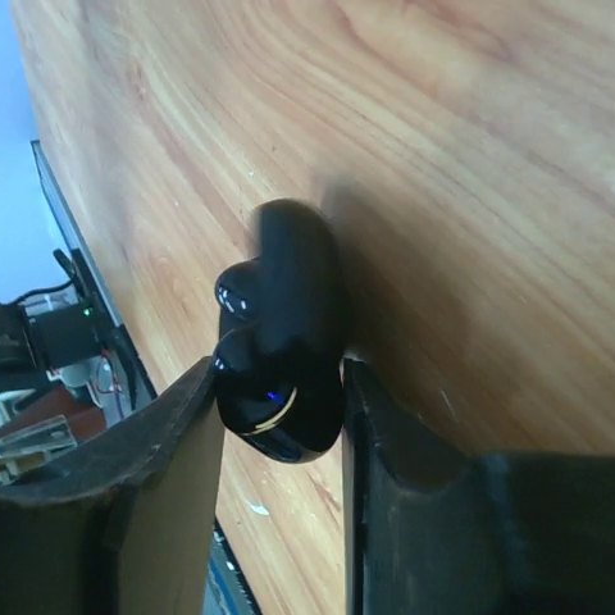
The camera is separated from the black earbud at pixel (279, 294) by 0.120 metres.
